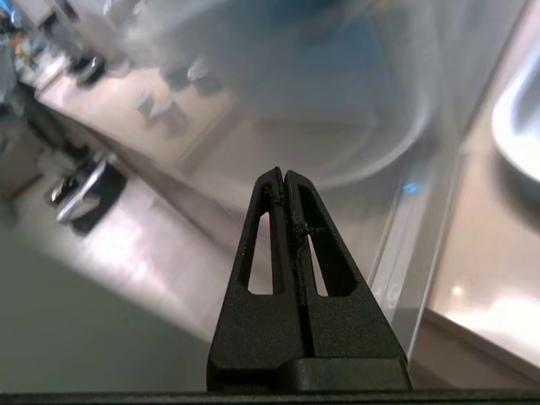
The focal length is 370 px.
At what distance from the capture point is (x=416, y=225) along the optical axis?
428 millimetres

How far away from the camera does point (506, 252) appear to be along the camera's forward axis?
0.364 m

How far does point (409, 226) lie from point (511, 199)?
0.101 m

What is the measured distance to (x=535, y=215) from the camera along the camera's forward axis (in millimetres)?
370

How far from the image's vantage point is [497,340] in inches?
12.75

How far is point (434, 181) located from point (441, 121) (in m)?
0.070

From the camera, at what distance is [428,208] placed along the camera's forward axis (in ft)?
1.420

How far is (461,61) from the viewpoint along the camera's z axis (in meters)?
0.478

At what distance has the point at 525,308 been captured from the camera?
32.9cm

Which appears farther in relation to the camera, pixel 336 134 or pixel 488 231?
pixel 336 134

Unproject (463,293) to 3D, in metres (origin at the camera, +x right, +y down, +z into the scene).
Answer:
(0.181, 0.085, 0.361)

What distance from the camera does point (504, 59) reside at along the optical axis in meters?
0.490

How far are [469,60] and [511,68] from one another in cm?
5.0

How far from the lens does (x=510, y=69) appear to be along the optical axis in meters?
0.478

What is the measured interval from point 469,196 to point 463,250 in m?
0.067

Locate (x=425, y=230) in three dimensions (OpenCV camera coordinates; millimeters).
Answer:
(169, 31, 418)

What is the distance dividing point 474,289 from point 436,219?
8.8 centimetres

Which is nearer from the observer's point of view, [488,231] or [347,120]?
[488,231]

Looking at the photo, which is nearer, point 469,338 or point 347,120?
point 469,338

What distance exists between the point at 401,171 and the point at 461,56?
6.37 inches

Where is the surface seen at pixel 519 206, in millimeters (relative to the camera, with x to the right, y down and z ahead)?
(246, 4, 383)
